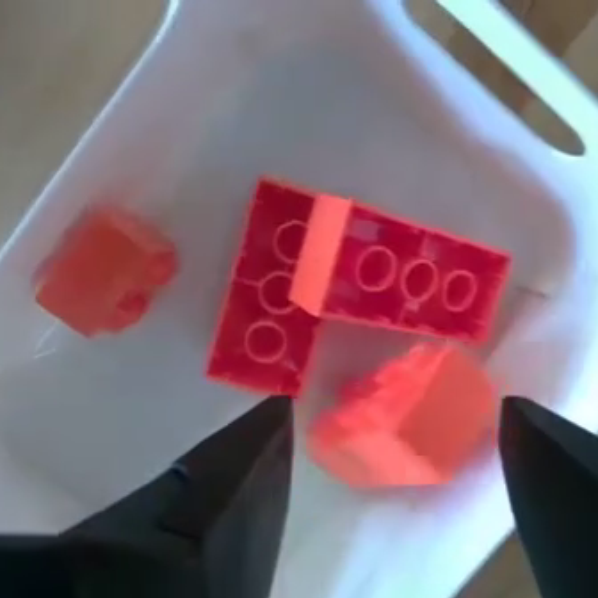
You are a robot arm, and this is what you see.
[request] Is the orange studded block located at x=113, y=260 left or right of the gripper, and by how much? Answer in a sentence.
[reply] The left/right displacement of the orange studded block located at x=113, y=260 relative to the tool tip is 81 mm to the left.
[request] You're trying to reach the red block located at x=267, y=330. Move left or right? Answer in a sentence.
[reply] The side of the gripper that the red block located at x=267, y=330 is on is the left.
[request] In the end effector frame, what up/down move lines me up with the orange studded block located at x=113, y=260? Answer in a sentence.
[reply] Viewed through the wrist-mounted camera, the orange studded block located at x=113, y=260 is displaced vertically from the gripper's boresight by 16 mm up.
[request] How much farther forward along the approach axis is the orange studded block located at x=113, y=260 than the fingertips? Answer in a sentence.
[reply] The approach-axis offset between the TCP and the orange studded block located at x=113, y=260 is 68 mm.
